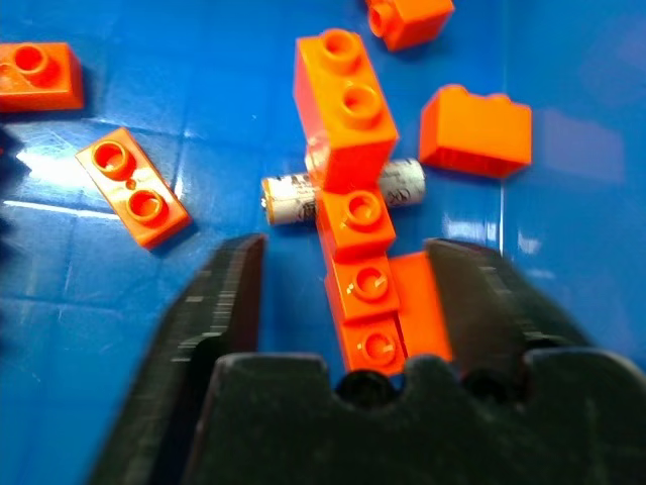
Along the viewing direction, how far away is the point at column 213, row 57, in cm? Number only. 13.2
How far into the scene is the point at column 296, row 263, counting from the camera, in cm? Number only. 12.2
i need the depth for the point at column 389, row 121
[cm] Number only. 8.9
